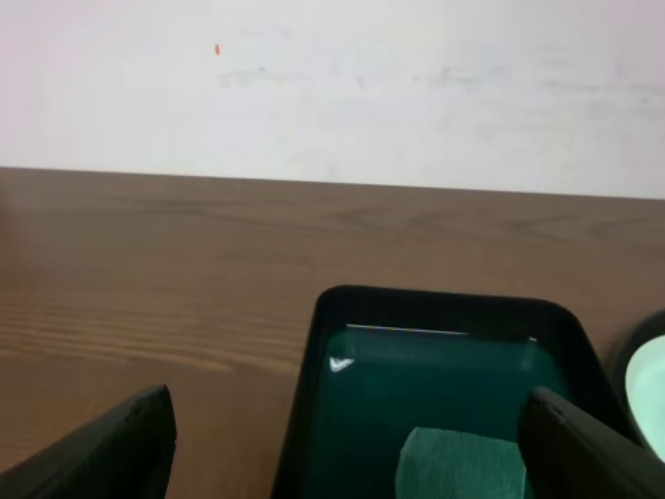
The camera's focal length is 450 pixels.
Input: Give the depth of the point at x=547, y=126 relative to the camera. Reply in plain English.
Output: Relative to the camera, the point at x=547, y=126 sits at a depth of 54.1 cm.
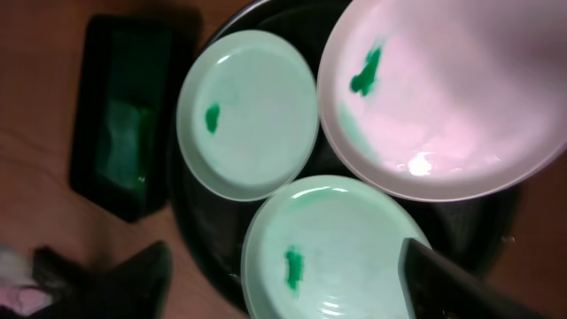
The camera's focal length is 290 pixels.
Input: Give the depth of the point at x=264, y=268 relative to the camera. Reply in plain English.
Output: Relative to the camera, the point at x=264, y=268 sits at a depth of 30.5 cm.
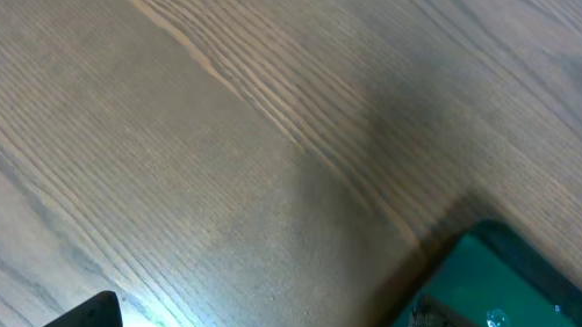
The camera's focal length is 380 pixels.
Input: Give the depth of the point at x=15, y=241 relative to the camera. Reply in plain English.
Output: Relative to the camera, the point at x=15, y=241 sits at a depth of 29.4 cm.
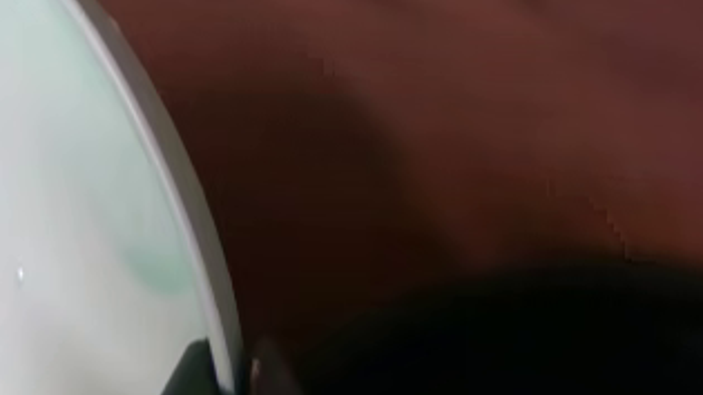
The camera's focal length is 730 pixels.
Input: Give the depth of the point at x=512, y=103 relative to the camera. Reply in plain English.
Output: Relative to the camera, the point at x=512, y=103 sits at a depth of 34.8 cm.
